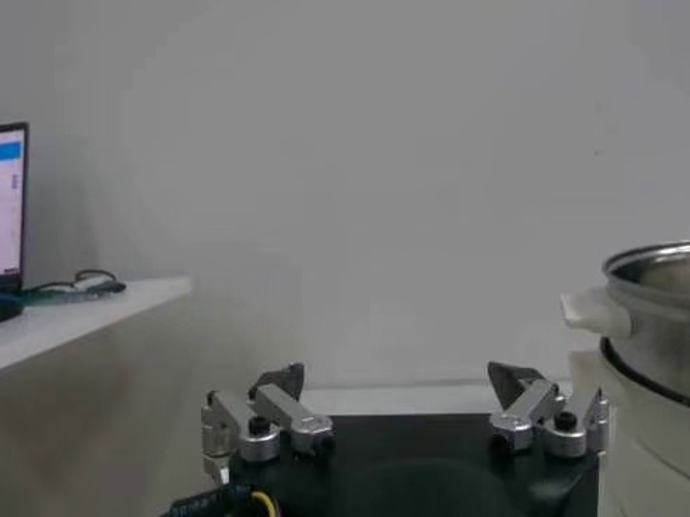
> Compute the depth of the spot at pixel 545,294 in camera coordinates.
roughly 0.654 metres
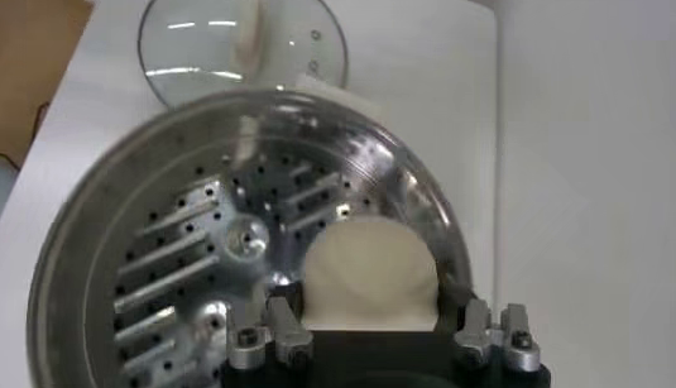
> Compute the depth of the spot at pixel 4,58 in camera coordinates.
roughly 1.272 metres
